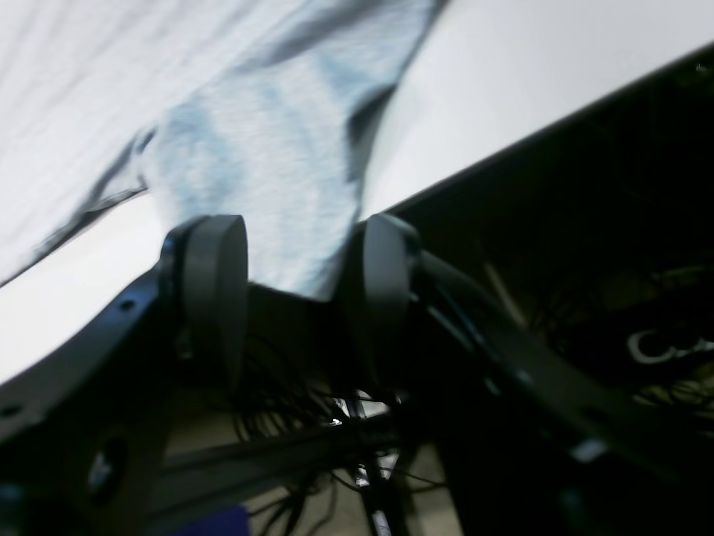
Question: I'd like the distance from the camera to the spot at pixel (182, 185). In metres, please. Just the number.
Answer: 0.232

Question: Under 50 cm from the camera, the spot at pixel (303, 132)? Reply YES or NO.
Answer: YES

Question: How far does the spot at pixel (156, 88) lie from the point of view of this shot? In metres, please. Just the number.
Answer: 0.274

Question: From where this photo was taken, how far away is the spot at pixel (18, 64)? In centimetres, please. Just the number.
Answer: 36.3

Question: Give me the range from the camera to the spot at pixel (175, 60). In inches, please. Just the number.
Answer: 10.8

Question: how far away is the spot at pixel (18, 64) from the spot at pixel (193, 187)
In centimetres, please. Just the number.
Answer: 30.4

